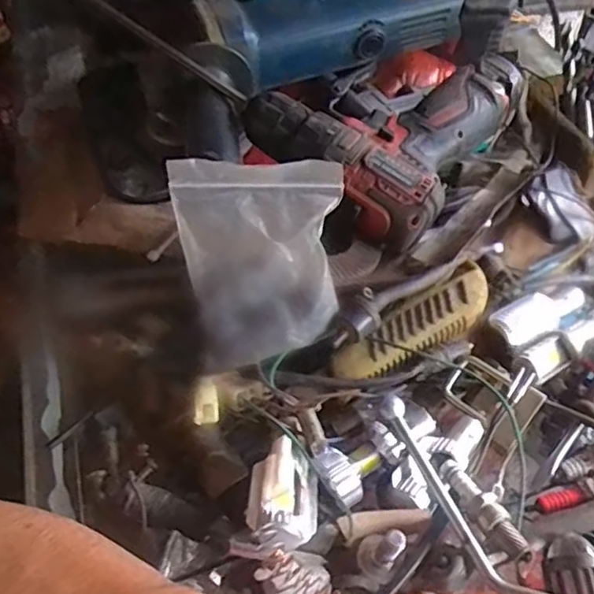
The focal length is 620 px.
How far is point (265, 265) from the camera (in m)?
0.35
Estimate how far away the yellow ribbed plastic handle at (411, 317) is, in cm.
38.3
